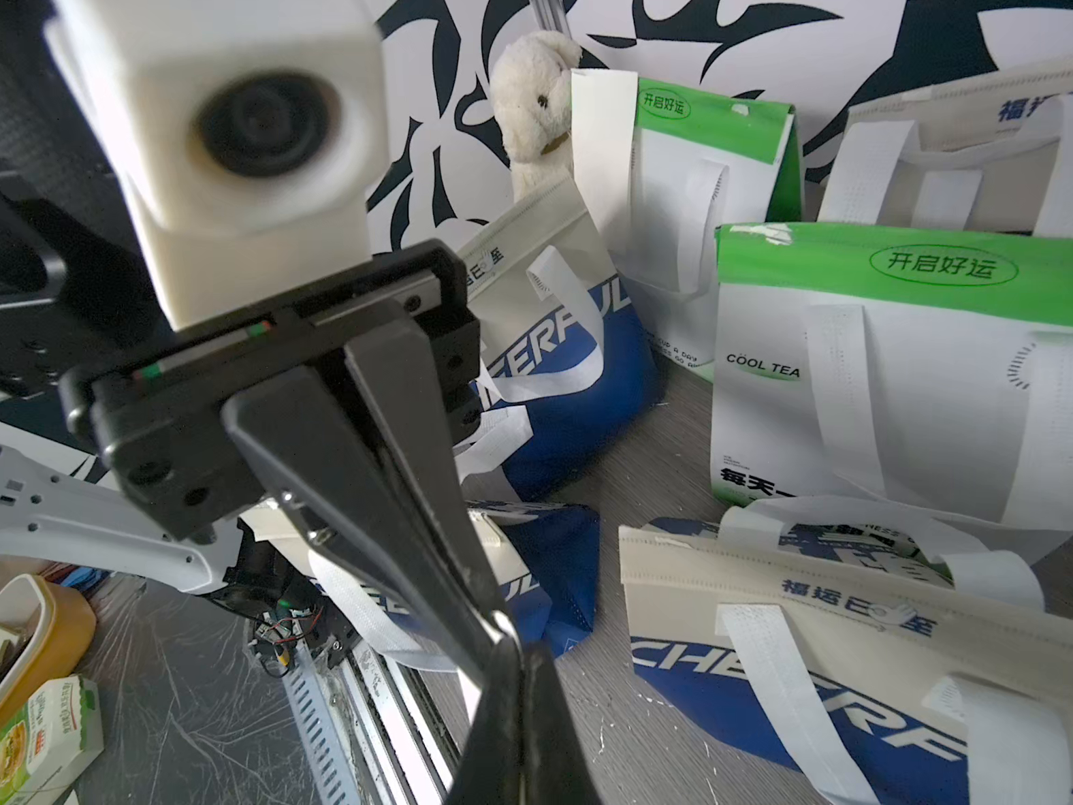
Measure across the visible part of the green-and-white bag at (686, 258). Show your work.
Real span ≈ 22.7 cm
Edge pixels: (686, 88), (686, 367)
Span in the image = 367 − 88 = 279 px
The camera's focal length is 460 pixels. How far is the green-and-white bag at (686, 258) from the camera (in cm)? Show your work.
Depth = focal length × real span / span in the image = 460 × 22.7 / 279 = 37.4 cm
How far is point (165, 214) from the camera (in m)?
0.064
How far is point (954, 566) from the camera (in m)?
0.192
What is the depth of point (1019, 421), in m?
0.210
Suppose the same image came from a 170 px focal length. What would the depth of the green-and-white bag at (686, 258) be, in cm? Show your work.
Depth = focal length × real span / span in the image = 170 × 22.7 / 279 = 13.8 cm
